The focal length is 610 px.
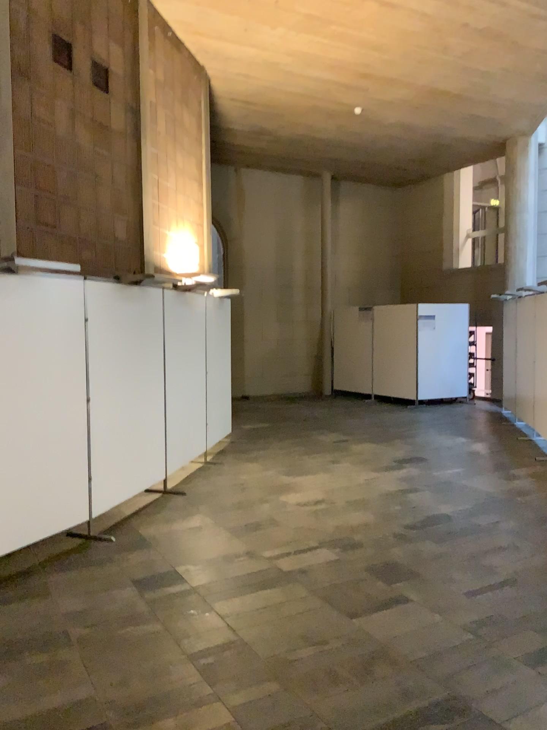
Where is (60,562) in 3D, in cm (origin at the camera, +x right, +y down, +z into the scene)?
(-138, 133, 393)

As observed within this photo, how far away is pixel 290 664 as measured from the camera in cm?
280

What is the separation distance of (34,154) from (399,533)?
3.80 meters

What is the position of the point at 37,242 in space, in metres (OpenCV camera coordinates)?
(-1.71, -0.83, 4.39)

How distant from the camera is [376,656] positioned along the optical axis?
2865mm

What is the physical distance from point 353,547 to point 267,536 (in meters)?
0.63

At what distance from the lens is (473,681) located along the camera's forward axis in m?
2.67

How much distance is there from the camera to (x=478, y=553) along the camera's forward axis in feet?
13.3

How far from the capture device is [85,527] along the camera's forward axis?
4.49m

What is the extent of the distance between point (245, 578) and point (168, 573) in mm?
491

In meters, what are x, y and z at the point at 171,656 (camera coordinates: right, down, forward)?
(-0.48, 1.41, 2.86)

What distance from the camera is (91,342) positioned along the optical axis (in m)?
4.57

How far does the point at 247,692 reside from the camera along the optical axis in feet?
8.48

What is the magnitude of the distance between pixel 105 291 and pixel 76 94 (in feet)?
5.36

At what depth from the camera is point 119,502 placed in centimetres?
493

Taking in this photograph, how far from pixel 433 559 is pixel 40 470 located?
269 centimetres

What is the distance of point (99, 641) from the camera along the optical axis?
2.99 m
